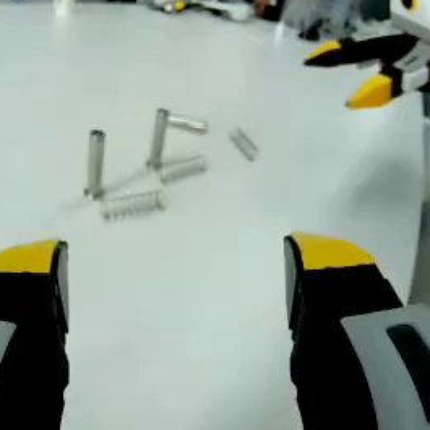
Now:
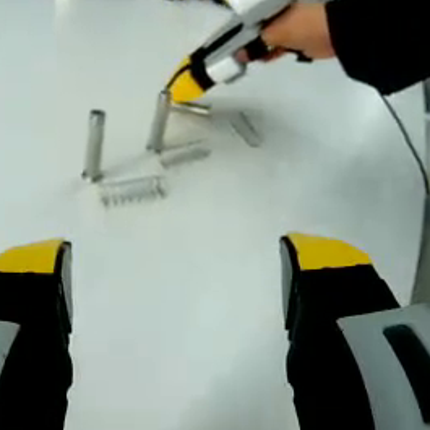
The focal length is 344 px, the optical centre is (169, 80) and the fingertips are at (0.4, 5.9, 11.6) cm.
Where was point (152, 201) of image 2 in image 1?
[152, 215]
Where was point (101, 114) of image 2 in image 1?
[101, 134]
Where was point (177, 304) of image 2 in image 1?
[178, 312]
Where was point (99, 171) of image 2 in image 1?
[100, 188]
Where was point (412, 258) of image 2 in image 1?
[410, 264]
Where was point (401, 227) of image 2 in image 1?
[399, 232]
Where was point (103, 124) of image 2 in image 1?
[102, 143]
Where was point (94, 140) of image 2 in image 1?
[95, 158]
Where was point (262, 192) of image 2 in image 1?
[260, 202]
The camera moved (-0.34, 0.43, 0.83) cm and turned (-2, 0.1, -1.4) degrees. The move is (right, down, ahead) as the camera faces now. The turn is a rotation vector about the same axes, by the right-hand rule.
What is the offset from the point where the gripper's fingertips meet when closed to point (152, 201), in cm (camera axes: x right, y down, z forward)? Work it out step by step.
Match in image 1: (152, 215)
Lens distortion: small
Without the rotation = (152, 215) rotated by (2, -0.1, 1.4) degrees = (149, 201)
Parallax in x = 149 - 152 = -3 px, too small to triangulate
Depth by eye: about 24.7 cm
Right of the camera: about -1.3 cm
Down from the camera: about 9.1 cm
Offset = (right, down, depth) - fingertips = (-1.3, 9.1, 24.7) - (0.4, 5.9, 11.6) = (-1.7, 3.2, 13.1) cm
Between the fingers? no
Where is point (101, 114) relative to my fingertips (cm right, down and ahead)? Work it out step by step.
Match in image 1: (101, 134)
Lens distortion: small
Without the rotation = (101, 134) rotated by (2, -0.1, 1.4) degrees = (100, 120)
Parallax in y = 120 - 114 = 6 px, too small to triangulate
Depth by eye: about 23.6 cm
Right of the camera: about -4.8 cm
Down from the camera: about 2.4 cm
Offset = (right, down, depth) - fingertips = (-4.8, 2.4, 23.6) - (0.4, 5.9, 11.6) = (-5.2, -3.5, 12.0) cm
Between the fingers? no
